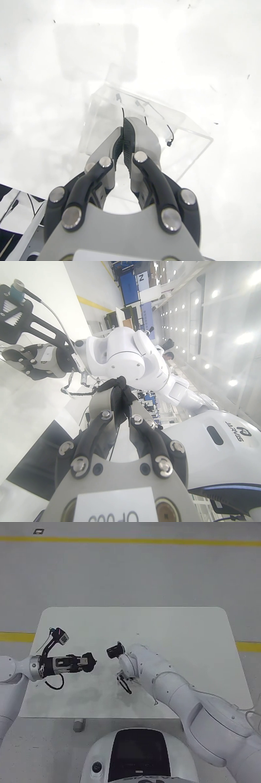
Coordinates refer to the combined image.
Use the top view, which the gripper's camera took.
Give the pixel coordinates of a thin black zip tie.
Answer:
(123, 114)

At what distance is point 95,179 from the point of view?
74mm

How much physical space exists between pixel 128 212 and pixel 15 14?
0.275 metres

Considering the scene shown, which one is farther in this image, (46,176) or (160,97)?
(46,176)

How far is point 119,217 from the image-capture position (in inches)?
2.49

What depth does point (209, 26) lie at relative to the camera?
0.329 feet

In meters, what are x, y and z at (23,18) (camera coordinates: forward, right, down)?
(0.094, -0.083, -0.088)

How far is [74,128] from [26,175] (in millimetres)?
113

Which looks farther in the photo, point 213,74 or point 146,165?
point 213,74

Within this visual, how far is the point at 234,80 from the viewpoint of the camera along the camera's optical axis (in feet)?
0.395

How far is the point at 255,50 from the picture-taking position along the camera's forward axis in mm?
109

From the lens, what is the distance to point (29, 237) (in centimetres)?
41.1

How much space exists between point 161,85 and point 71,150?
0.127m

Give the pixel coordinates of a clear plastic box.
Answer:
(187,156)

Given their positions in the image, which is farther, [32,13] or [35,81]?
[35,81]

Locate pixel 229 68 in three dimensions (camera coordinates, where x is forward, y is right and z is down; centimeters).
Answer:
(11.5, 8.4, -5.3)

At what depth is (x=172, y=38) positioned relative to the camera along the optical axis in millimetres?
103

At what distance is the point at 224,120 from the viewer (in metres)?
0.140

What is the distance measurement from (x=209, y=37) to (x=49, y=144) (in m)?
0.190
